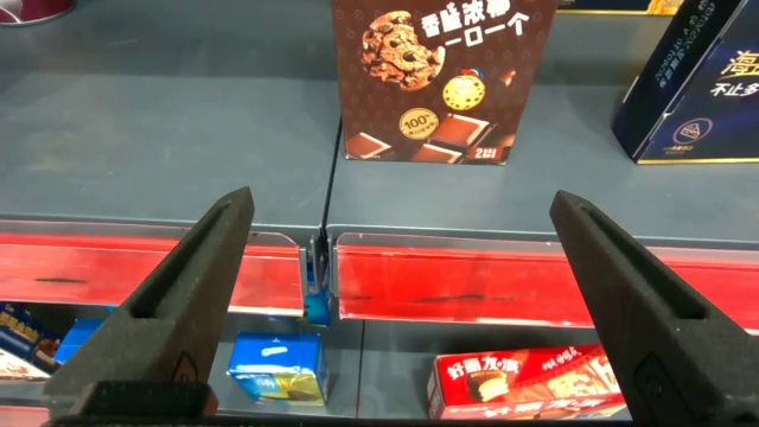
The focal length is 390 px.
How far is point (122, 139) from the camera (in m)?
0.237
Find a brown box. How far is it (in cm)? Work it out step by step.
Pixel: (439, 77)
Edges: (339, 82), (533, 82)
Size in the image = 533 - 339 = 194 px
Real size ~ 9.2 cm
Depth = focal length * real size / size in the image = 390 * 9.2 / 194 = 18.5 cm
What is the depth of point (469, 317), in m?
0.211
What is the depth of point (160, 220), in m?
0.197
